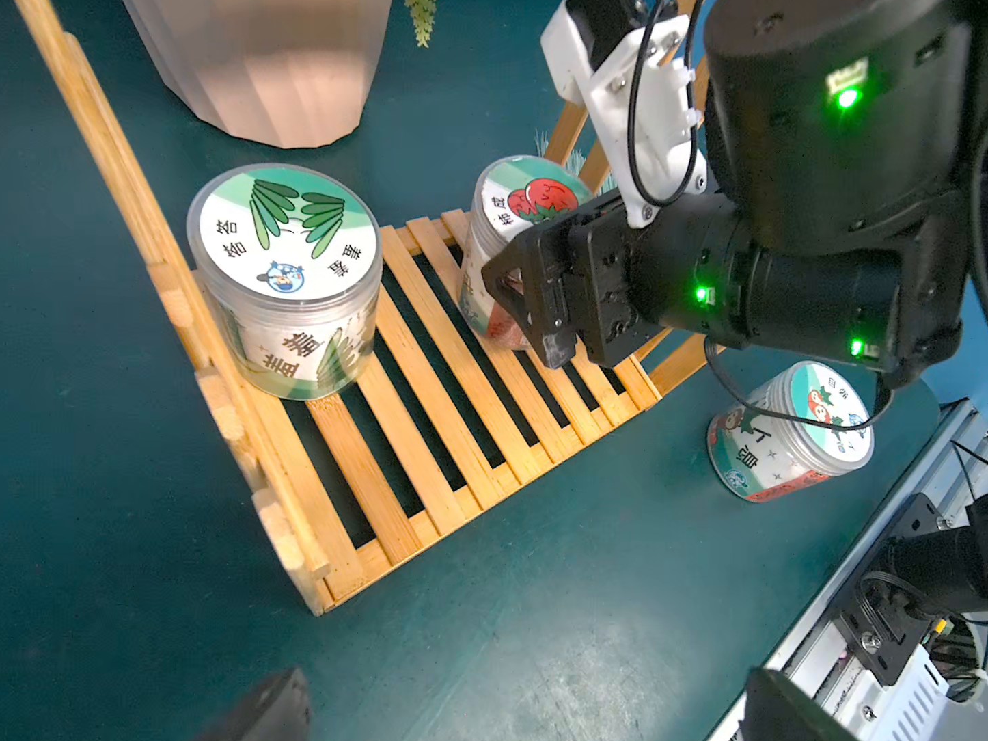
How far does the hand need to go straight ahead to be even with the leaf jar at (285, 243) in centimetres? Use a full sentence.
The fingertips would draw level with the leaf jar at (285, 243) after a forward move of 15.9 cm.
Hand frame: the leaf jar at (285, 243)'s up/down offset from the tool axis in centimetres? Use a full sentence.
In the gripper frame, the vertical correction needed to align with the leaf jar at (285, 243) is 6.0 cm up.
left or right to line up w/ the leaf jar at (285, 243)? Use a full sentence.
The side of the gripper that the leaf jar at (285, 243) is on is the left.
